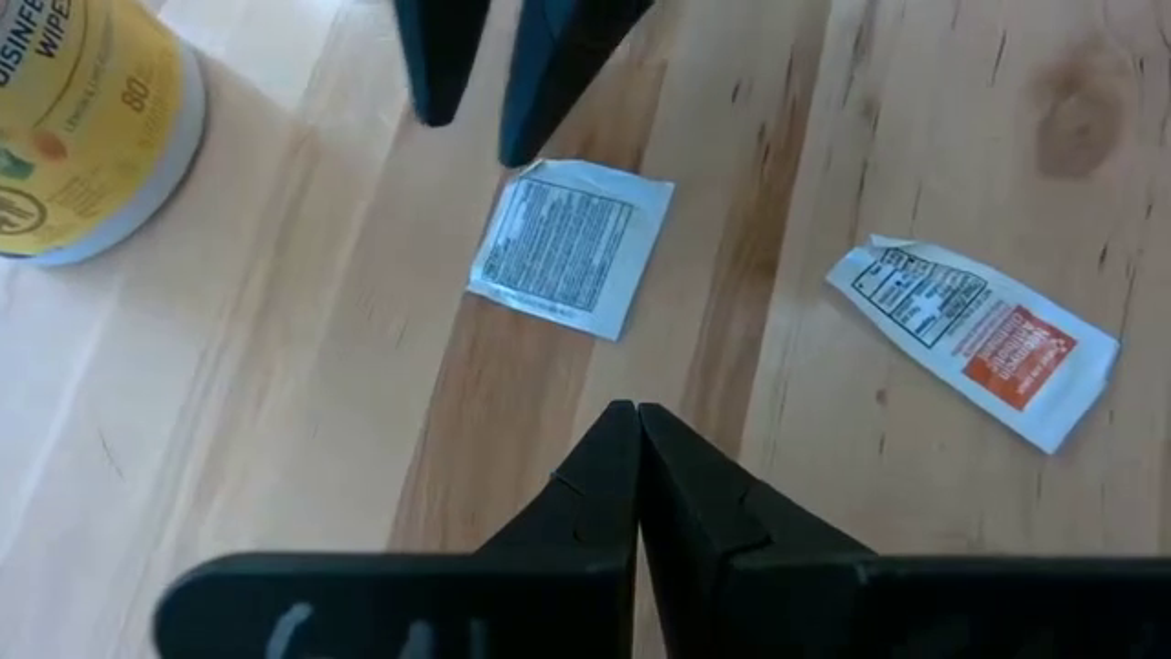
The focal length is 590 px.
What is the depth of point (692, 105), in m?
0.178
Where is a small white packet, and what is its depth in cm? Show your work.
Location: (1010, 348)
Opposite edges: (936, 374), (1004, 276)
Size in the image = √((1004 − 936)² + (374 − 276)²) = 119 px
Physical size ≈ 3.0 cm
Distance = focal length × physical size ÷ size in the image = 590 × 3.0 ÷ 119 = 14.9 cm
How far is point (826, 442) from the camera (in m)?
0.145
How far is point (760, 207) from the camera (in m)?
0.165
